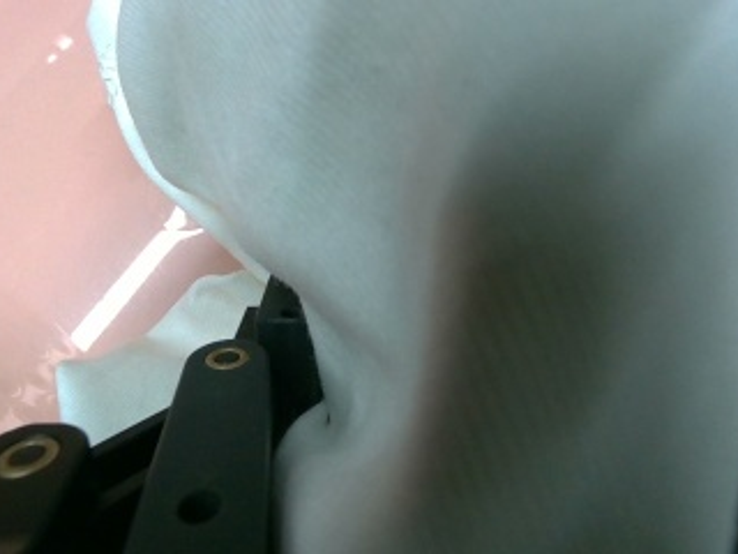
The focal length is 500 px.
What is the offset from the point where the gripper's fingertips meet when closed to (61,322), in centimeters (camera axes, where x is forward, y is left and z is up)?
(3.1, 9.7, -0.6)

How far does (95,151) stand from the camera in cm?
14.4

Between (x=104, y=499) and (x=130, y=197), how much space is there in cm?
9.8

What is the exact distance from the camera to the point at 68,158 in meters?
0.144

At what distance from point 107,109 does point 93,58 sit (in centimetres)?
1.5

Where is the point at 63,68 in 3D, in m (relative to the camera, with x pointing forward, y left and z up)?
(0.144, 0.090, 0.062)

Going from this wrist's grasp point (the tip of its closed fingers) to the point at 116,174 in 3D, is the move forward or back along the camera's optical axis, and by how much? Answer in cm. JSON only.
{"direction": "forward", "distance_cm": 3.0}

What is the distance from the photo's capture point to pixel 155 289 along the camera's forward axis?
0.143 metres

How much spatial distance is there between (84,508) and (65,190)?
0.112 metres

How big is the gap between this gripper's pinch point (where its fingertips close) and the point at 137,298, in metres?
0.079

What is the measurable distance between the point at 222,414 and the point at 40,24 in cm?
14.2

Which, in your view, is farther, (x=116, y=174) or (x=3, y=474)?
(x=116, y=174)

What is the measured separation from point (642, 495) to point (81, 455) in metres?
0.068

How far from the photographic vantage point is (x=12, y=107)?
14.5cm

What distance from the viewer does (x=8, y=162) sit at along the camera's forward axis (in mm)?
145

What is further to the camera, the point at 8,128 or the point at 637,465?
the point at 8,128

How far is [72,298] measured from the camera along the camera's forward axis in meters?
0.144

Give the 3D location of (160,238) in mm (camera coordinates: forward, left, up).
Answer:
(143, 61, 11)

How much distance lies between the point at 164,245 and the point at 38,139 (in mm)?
50

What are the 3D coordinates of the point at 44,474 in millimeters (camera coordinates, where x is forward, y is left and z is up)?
(60, 40, -24)

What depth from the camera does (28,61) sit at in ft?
0.474

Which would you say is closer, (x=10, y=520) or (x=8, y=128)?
(x=10, y=520)

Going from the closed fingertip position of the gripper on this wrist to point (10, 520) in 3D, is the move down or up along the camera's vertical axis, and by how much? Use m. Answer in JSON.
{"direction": "down", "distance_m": 0.019}

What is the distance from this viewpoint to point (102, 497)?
0.068 metres

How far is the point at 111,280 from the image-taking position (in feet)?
0.472
